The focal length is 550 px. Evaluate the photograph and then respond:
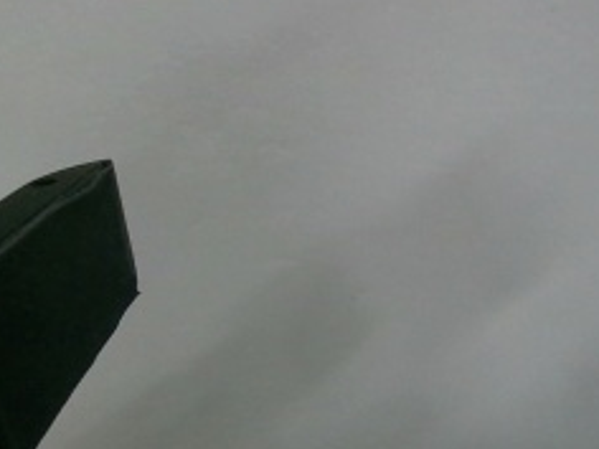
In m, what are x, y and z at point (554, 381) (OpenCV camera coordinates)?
(0.068, 0.042, 0.140)

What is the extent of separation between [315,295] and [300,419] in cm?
3.2

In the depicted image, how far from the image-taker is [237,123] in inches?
6.68

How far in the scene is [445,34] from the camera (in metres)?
0.179

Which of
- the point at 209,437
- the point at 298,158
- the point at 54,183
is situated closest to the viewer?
the point at 54,183

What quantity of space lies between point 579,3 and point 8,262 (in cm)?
19.3

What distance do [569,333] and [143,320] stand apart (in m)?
0.115

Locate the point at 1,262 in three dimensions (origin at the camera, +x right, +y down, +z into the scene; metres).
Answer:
(-0.033, 0.004, 0.065)

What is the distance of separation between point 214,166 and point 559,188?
0.103 metres

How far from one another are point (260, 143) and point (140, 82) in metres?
0.042

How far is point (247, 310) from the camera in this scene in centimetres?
15.0

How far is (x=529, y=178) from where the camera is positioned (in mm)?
160

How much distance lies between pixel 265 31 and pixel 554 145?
99mm

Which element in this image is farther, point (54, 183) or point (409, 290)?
point (409, 290)

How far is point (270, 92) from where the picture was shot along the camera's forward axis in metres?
0.173

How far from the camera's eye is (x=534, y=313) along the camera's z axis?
14.6cm

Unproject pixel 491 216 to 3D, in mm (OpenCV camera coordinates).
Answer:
(56, -2, 157)

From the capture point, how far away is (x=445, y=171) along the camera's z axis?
0.532 feet

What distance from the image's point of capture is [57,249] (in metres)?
0.075

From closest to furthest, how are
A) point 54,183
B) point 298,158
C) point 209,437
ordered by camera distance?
point 54,183
point 209,437
point 298,158

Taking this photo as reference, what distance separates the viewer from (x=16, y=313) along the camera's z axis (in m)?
0.067

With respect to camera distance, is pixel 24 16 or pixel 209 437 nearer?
pixel 209 437

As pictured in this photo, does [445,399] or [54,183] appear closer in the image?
[54,183]
